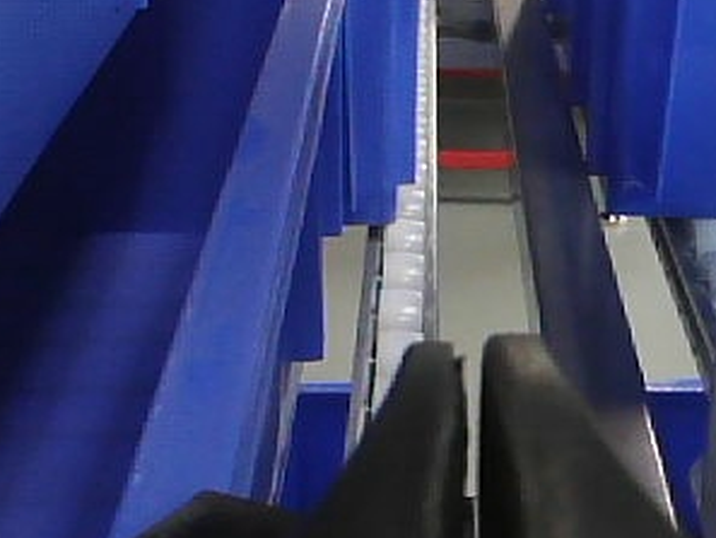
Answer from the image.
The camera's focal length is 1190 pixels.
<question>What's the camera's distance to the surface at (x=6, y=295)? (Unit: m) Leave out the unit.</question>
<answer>0.536</answer>
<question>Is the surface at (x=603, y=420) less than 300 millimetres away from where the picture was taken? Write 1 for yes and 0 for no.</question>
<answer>0</answer>
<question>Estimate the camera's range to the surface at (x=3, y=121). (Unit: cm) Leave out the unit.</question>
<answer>30.2</answer>
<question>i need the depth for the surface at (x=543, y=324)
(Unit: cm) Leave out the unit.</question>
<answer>54.6</answer>
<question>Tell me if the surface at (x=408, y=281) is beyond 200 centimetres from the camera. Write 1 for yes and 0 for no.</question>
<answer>0</answer>
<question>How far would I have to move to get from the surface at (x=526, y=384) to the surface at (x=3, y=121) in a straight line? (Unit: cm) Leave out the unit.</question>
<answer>22.8</answer>
